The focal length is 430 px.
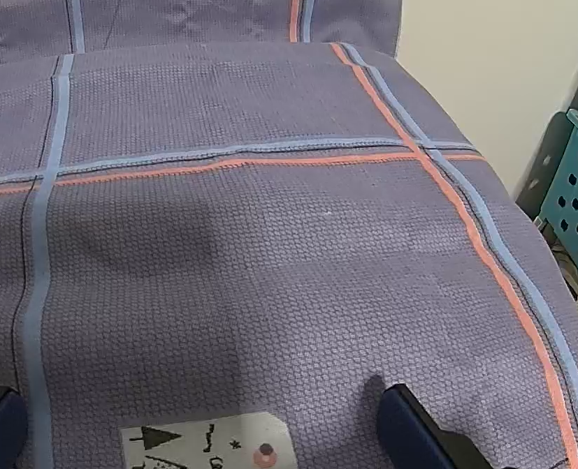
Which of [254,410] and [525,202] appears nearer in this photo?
[254,410]

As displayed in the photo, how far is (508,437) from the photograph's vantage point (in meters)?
0.113

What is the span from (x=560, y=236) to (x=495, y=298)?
56.1cm

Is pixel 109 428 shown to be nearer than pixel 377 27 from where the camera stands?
Yes

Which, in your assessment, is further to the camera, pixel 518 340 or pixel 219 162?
pixel 219 162

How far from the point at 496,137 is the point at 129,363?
52.3 cm

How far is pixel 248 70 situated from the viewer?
0.222 meters

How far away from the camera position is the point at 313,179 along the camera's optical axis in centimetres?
17.1

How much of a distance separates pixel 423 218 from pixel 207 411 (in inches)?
4.33

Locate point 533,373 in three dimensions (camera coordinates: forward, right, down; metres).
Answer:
(0.129, 0.089, 0.045)

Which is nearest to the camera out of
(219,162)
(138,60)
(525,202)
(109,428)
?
(109,428)

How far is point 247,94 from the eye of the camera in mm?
205

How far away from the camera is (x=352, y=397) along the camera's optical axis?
0.116 metres

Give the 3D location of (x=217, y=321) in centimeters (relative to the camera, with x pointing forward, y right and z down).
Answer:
(12.4, -2.1, 2.6)

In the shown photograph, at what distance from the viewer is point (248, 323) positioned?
0.125 meters

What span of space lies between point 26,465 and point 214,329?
0.221ft

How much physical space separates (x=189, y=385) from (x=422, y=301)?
0.266ft

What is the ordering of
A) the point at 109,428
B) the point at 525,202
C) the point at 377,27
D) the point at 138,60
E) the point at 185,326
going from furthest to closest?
the point at 525,202, the point at 377,27, the point at 138,60, the point at 185,326, the point at 109,428

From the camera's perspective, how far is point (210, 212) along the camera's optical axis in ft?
0.494

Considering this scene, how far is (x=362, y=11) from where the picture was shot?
0.316 m

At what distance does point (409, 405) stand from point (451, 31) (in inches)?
15.47

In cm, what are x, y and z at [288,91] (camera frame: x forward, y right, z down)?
(21.1, 0.2, -7.3)

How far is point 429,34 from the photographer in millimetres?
371
